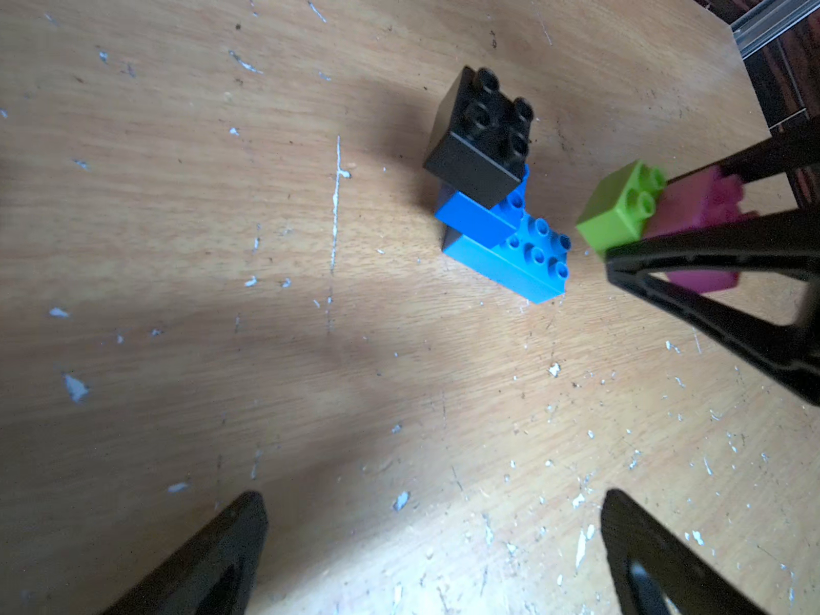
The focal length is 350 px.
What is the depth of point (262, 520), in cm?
9.5
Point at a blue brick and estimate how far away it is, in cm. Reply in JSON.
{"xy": [487, 225], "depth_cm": 14.5}
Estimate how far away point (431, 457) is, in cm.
14.3
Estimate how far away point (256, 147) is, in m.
0.14
